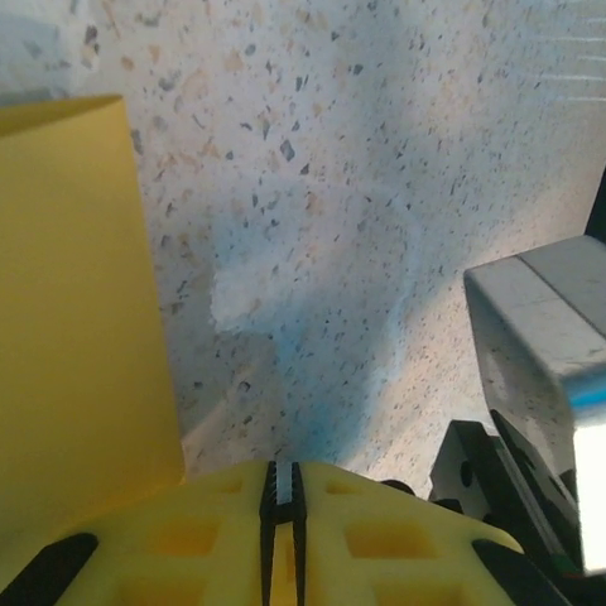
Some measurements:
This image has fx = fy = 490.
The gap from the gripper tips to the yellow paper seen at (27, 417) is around 4.9 centimeters.
